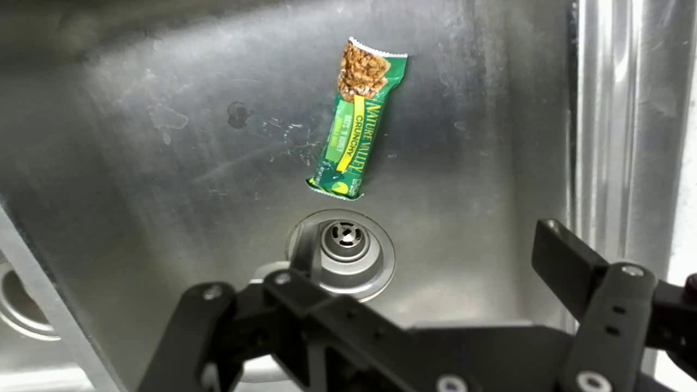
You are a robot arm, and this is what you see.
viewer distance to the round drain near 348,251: 44 cm.
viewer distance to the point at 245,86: 34 cm.
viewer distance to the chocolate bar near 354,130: 33 cm.
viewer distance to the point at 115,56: 33 cm.
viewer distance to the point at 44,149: 30 cm.
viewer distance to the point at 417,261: 41 cm.
